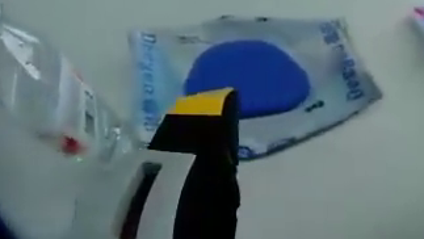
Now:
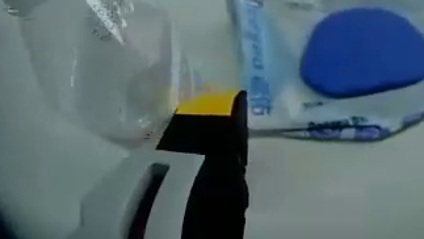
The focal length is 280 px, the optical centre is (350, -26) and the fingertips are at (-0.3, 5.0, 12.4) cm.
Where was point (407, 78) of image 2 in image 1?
[279, 106]
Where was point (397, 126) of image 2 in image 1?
[263, 150]
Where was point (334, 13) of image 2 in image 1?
[216, 46]
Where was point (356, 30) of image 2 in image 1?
[235, 61]
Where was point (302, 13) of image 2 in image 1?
[190, 46]
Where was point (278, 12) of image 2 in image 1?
[170, 45]
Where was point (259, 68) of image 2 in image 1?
[150, 94]
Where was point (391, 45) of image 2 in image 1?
[265, 75]
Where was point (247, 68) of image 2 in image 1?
[140, 94]
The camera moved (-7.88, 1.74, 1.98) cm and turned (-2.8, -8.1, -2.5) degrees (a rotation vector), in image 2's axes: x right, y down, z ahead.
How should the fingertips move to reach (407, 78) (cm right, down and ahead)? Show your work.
Same point in image 1: (279, 106)
Lens distortion: too large to triangulate
Depth ≈ 20.1 cm
Right of the camera ≈ 4.4 cm
Down from the camera ≈ 8.0 cm
Offset = (right, down, depth) - fingertips = (4.4, 8.0, 20.1) - (-0.3, 5.0, 12.4) = (4.7, 3.0, 7.7) cm
Is that point where the fingertips would close? no
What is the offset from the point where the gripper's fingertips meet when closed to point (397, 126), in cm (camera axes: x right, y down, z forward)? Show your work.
Same point in image 1: (263, 150)
Lens distortion: too large to triangulate
Depth ≈ 17.3 cm
Right of the camera ≈ 3.3 cm
Down from the camera ≈ 10.7 cm
Offset = (right, down, depth) - fingertips = (3.3, 10.7, 17.3) - (-0.3, 5.0, 12.4) = (3.6, 5.7, 4.9) cm
Is that point where the fingertips would close? no
